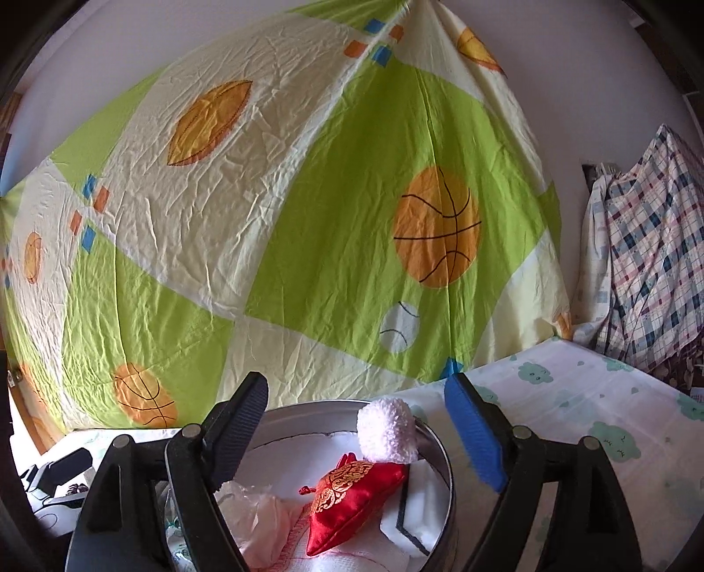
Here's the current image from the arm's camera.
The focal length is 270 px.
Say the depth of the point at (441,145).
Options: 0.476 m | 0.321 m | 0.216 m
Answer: 0.321 m
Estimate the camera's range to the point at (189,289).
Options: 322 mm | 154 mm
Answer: 322 mm
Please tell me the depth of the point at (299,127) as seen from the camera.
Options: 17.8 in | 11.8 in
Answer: 11.8 in
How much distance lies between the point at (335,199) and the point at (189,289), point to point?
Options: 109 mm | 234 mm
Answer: 234 mm
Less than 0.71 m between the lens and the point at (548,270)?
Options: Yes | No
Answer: Yes
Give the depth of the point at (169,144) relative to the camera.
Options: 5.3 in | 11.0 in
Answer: 11.0 in
